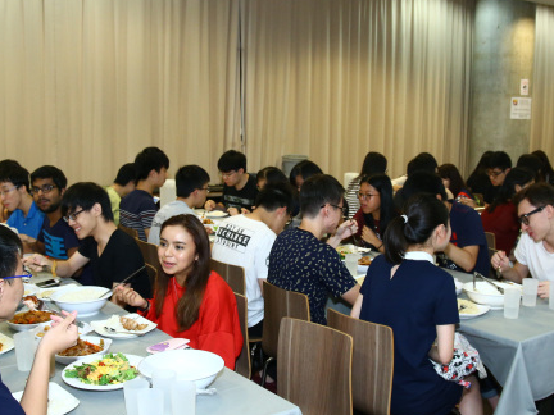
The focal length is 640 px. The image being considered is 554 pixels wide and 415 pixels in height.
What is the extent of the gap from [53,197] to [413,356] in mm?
2887

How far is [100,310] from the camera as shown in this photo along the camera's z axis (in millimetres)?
3008

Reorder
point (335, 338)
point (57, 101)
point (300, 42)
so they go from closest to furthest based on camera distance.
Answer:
point (335, 338)
point (57, 101)
point (300, 42)

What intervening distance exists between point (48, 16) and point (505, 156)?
4614 mm

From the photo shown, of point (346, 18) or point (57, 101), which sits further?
point (346, 18)

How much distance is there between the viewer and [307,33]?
321 inches

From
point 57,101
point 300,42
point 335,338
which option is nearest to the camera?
point 335,338

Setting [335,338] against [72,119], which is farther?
[72,119]

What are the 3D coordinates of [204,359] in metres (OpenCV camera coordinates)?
(-0.25, 0.52, 2.17)

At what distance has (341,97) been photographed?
8579mm

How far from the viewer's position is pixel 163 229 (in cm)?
264

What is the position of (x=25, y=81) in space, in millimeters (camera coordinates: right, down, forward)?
(-2483, -1243, 6272)

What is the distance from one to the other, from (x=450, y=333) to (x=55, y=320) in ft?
5.01

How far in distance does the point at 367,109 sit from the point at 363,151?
1.90ft

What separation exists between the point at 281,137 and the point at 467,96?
352cm

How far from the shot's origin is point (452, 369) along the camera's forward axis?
2.64 m

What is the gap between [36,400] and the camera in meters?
1.57

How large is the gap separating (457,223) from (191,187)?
177cm

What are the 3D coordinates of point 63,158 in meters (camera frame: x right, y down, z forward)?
(-2.20, -0.51, 6.57)

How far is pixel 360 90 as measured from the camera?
8.76 metres

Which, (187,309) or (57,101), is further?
(57,101)

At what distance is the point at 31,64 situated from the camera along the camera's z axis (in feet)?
20.7

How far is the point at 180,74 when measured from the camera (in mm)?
7239
